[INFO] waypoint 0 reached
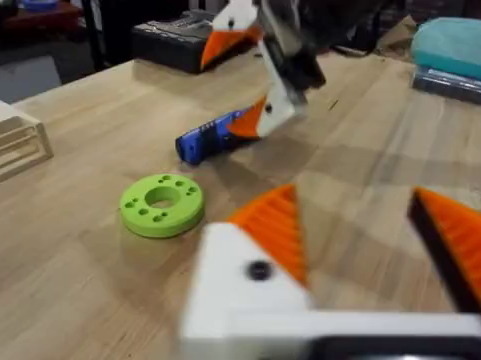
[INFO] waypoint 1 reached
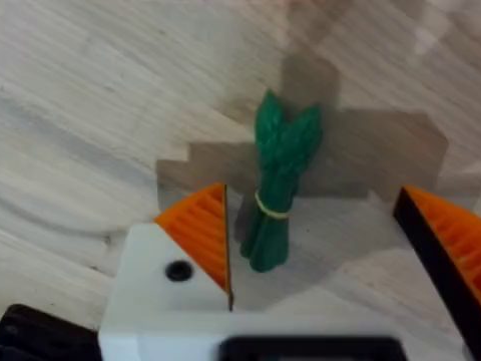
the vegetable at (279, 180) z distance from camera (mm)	178
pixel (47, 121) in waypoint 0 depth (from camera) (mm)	567
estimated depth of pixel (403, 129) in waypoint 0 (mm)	600
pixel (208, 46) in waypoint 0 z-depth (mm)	484
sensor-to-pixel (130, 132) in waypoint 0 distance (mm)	550
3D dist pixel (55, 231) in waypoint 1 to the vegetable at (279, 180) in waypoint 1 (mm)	144
